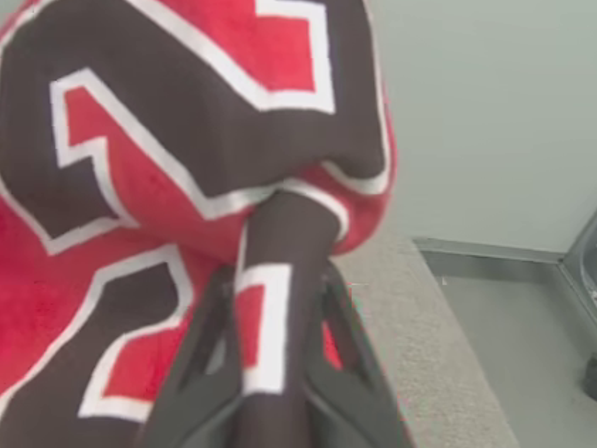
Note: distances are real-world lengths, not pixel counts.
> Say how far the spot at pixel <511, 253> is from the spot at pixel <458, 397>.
Close to 69.0cm.
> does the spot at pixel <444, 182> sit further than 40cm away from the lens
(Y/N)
Y
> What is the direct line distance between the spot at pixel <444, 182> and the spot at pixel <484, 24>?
Close to 19.8cm.
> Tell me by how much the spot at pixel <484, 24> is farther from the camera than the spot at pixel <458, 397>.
Roughly 41.5cm.
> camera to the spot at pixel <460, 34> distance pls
The depth is 70.6cm.
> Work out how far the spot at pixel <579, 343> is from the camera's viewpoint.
It's about 99.8cm away.
